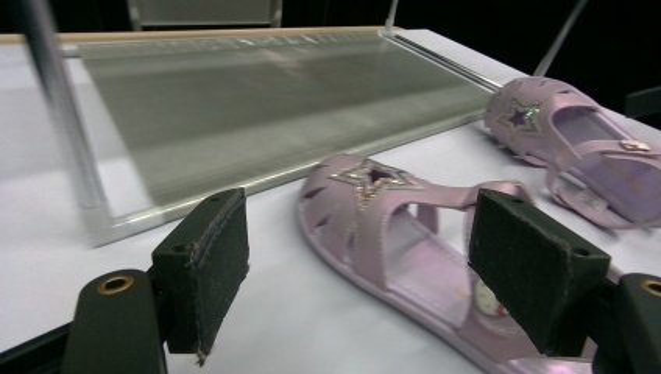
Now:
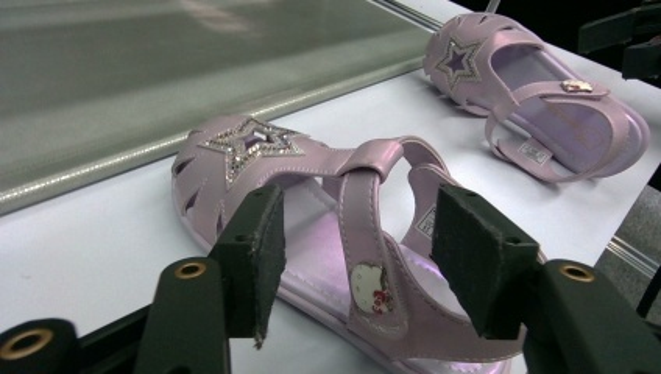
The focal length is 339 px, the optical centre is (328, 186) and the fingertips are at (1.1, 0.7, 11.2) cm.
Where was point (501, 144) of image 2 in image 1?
[561, 192]
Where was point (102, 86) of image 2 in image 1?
[220, 123]
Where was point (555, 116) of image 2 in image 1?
[611, 170]
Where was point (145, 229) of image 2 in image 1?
[275, 243]
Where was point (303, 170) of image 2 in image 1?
[426, 202]
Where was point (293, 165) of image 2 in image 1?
[418, 197]
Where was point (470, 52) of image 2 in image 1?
[531, 110]
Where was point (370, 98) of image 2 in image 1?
[438, 145]
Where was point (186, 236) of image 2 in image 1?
[310, 250]
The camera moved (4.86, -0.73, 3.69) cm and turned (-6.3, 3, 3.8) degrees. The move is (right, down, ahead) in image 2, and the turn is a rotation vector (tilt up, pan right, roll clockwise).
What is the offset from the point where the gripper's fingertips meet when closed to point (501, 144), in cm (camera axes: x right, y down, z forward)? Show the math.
Match in image 1: (561, 192)
Lens distortion: small
With the camera's turn undone = (561, 192) rotated by (6.3, -3, -3.8) degrees = (536, 141)
Disparity in x = 536 - 501 = 35 px
Pixels from centre = 536 - 328 = 208 px
Depth = (focal length * move right - pixels from centre * move ahead) / disparity = (339 * 4.86 - 208 * 3.69) / 35 = (1647.54 - 767.52) / 35 = 880.02 / 35 = 25.1 cm
Right of the camera = (x - centre x) * depth / focal length = (501 - 328) * 25.1 / 339 = 12.8 cm
Down from the camera = (y - centre y) * depth / focal length = (144 - 186) * 25.1 / 339 = -3.1 cm
From the fingertips = (right, down, depth) - fingertips = (12.8, -3.1, 25.1) - (1.1, 0.7, 11.2) = (11.7, -3.8, 13.9) cm
Is that point where the fingertips would close? no
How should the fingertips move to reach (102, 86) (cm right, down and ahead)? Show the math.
Match in image 1: (220, 123)
Lens distortion: small
With the camera's turn undone = (220, 123) rotated by (6.3, -3, -3.8) degrees = (192, 90)
Disparity in x = 192 - 102 = 90 px
Pixels from centre = 192 - 328 = -136 px
Depth = (focal length * move right - pixels from centre * move ahead) / disparity = (339 * 4.86 - (-136) * 3.69) / 90 = (1647.54 - (-501.84)) / 90 = 2149.38 / 90 = 23.9 cm
Right of the camera: about -16.2 cm
Down from the camera: about -7.1 cm
From the fingertips = (right, down, depth) - fingertips = (-16.2, -7.1, 23.9) - (1.1, 0.7, 11.2) = (-17.3, -7.8, 12.7) cm
Is that point where the fingertips would close? no
